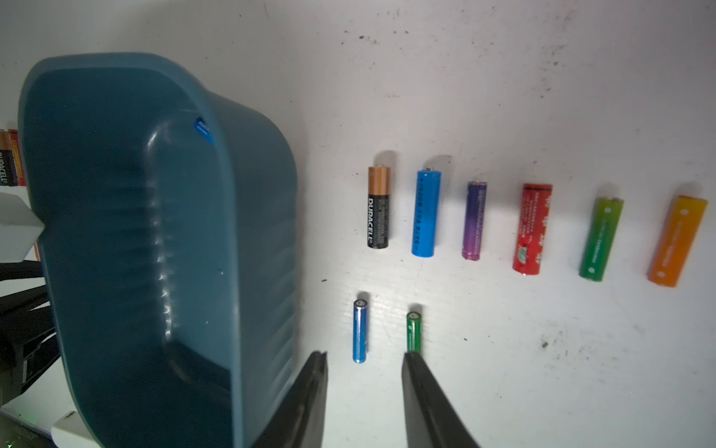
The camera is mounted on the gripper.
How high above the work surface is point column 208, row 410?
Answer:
25 millimeters.
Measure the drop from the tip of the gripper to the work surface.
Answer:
83 millimeters.
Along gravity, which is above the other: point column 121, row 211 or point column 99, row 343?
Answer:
Point column 99, row 343.
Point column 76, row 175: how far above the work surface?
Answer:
39 millimeters.
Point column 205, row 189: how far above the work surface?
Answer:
0 millimeters.
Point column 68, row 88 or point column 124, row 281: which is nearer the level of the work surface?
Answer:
Point column 124, row 281.
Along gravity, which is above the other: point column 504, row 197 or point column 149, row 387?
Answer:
Point column 149, row 387.
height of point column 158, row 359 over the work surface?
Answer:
16 millimeters.
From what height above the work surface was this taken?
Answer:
163 millimeters.
